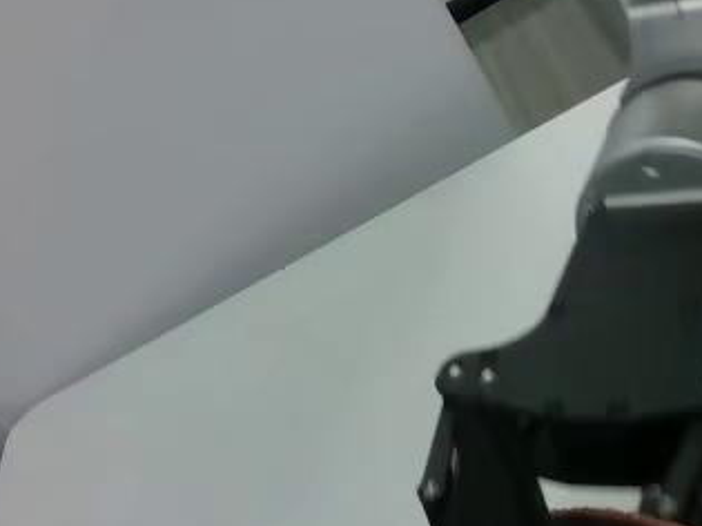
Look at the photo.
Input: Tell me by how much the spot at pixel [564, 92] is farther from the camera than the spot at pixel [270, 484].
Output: approximately 61.9 inches
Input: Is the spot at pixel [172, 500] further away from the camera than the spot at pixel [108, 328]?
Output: no
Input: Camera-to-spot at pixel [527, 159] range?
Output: approximately 32.0 inches
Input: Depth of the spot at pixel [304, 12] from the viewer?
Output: approximately 33.3 inches
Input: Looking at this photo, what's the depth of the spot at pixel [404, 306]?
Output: approximately 30.0 inches
